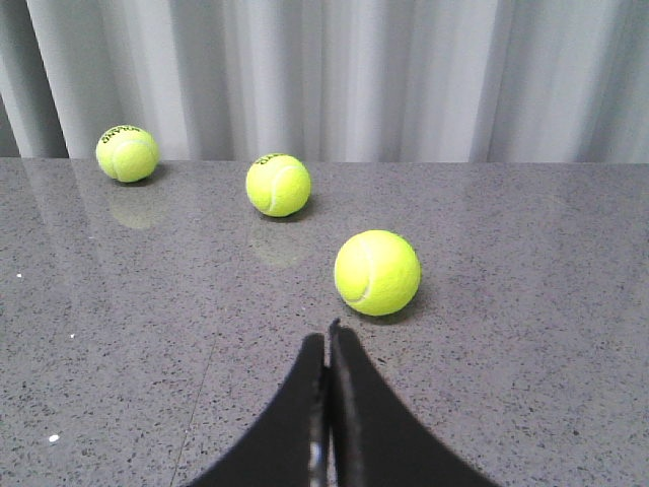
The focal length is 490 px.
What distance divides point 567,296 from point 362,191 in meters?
0.265

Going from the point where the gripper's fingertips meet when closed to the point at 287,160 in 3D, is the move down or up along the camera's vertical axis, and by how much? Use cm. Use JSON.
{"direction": "up", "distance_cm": 10.7}

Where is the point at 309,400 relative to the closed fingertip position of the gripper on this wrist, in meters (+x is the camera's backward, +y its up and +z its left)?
(0.033, 0.004, 0.004)

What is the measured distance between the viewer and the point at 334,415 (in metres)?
0.095

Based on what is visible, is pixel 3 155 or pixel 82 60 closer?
pixel 82 60

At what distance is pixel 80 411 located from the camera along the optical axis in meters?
0.316

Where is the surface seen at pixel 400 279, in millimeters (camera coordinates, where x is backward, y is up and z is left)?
(-367, -34, -53)

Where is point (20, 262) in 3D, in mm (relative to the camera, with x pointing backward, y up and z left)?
(-466, -27, 286)

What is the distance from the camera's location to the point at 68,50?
24.17 inches

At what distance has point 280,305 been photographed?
408mm

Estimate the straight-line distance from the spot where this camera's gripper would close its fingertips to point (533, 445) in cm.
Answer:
23.4

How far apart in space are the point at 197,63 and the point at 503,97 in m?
0.401

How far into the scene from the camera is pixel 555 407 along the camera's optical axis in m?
0.319

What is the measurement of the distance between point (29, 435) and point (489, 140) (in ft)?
2.011

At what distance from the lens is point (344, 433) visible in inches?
3.34

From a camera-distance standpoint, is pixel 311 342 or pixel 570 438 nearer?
pixel 311 342

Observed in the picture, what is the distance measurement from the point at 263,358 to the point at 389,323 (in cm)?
10.3

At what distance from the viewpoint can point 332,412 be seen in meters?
0.095

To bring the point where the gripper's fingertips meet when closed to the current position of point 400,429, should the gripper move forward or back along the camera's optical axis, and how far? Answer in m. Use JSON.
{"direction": "back", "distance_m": 0.043}

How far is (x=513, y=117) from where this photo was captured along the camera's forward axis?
0.680 metres

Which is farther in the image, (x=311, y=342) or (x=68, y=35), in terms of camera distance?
(x=68, y=35)

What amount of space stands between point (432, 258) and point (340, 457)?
39.0 centimetres

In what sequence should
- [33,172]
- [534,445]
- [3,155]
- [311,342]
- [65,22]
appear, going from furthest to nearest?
[3,155]
[33,172]
[65,22]
[534,445]
[311,342]

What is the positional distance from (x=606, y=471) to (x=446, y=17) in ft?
1.679

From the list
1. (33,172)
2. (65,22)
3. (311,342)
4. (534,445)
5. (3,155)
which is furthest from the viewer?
(3,155)

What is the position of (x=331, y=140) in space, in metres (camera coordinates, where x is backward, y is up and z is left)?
(-0.690, 0.128, -0.004)

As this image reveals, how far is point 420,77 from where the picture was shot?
64.8 cm
